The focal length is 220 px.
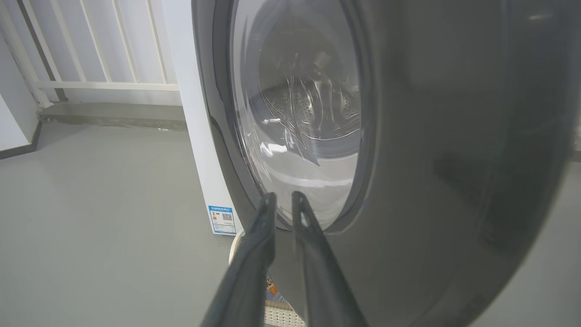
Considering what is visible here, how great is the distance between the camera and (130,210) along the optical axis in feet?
2.398

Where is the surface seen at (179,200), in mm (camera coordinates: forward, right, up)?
(778, -378, -139)

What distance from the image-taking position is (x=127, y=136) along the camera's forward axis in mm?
1173

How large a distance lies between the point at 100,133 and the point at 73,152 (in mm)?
206

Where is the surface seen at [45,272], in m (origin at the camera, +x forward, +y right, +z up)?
(0.541, -0.626, -0.288)

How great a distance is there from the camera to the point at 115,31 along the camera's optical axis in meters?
0.993

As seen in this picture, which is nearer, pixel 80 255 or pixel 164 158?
pixel 80 255

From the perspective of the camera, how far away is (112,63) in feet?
3.534

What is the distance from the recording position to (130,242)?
2.065ft

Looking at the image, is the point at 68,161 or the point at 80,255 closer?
the point at 80,255

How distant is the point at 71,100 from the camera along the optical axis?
1.235 metres

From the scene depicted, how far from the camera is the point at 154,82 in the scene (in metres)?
1.122

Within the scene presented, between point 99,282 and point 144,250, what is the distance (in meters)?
0.113

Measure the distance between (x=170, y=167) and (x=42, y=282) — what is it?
516 millimetres

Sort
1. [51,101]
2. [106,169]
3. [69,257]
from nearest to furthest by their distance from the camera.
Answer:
[69,257] → [106,169] → [51,101]

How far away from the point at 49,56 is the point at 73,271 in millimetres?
1134

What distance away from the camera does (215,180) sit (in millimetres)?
538

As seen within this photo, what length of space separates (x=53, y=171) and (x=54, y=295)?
0.644 meters

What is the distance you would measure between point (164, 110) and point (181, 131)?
156mm

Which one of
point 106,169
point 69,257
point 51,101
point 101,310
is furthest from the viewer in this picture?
point 51,101

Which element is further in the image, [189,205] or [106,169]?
[106,169]

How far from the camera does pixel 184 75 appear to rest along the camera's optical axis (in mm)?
427

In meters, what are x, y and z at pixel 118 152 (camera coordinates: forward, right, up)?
(1.040, -0.800, 0.036)
